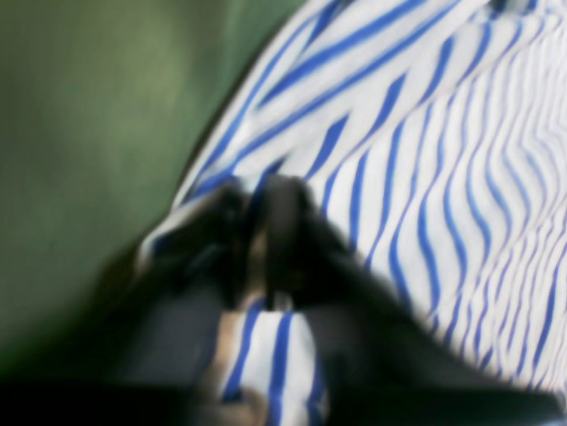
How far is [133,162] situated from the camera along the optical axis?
0.306ft

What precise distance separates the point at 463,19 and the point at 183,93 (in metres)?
0.167

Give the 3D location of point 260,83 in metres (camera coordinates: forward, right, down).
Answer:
(0.117, -0.009, -0.047)

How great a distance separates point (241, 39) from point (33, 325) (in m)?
0.109

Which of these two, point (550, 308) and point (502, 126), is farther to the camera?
point (550, 308)

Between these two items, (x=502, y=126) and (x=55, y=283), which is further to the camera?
(x=502, y=126)

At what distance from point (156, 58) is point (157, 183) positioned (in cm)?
3.8

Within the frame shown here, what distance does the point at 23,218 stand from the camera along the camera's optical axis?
79 mm

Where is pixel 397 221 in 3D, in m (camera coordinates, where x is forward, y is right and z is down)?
(0.162, 0.055, 0.004)

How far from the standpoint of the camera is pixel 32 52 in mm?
78

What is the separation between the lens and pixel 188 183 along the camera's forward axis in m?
0.103

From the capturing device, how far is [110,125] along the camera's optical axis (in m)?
0.089

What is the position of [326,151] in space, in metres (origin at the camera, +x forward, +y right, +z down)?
(0.129, 0.017, -0.024)

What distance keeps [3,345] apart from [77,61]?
3.11 inches

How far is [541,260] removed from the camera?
266mm

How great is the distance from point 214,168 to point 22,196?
54 mm

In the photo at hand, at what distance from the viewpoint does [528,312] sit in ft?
0.855

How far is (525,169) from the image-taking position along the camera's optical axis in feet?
0.781

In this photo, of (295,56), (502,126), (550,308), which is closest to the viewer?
(295,56)

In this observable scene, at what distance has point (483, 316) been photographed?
8.74 inches

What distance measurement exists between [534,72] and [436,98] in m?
0.119

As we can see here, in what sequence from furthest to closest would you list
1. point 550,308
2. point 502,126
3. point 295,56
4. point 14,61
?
point 550,308
point 502,126
point 295,56
point 14,61

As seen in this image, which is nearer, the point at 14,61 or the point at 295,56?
the point at 14,61
